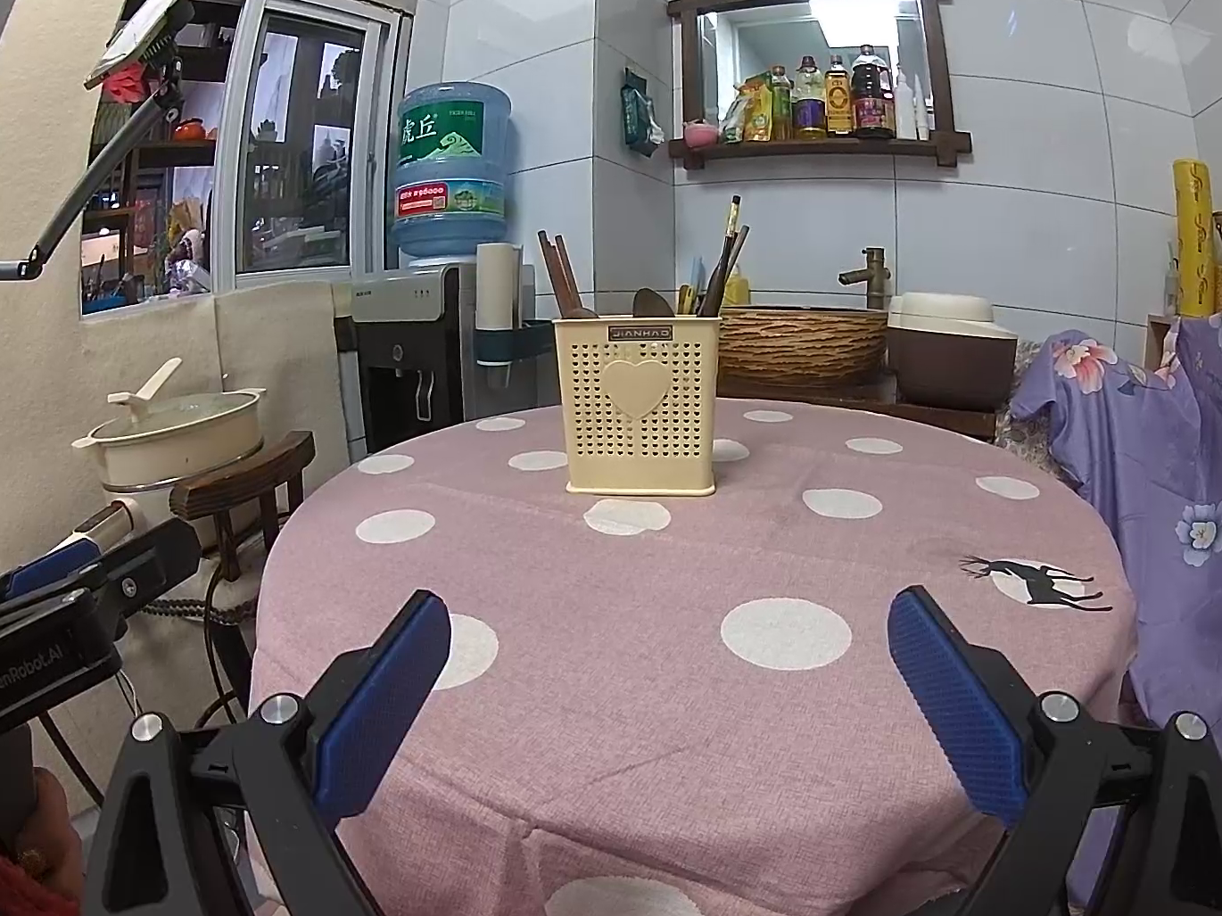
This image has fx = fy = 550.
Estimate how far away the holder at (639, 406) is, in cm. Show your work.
Physical size ≈ 12.9 cm
Opposite edges: (562, 405), (714, 405)
Apparent size = 714 - 562 = 152 px
Depth = focal length × physical size / apparent size = 550 × 12.9 / 152 = 46.7 cm
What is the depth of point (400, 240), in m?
1.014
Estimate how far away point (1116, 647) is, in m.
0.222
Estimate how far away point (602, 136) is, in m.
1.064
